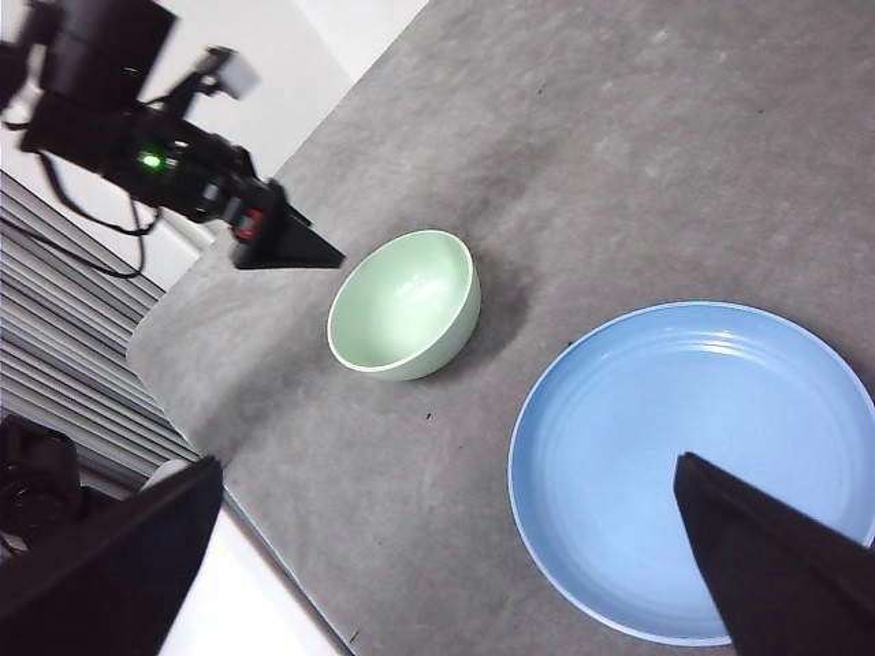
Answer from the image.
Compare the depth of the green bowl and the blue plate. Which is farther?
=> The green bowl.
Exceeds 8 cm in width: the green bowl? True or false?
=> True.
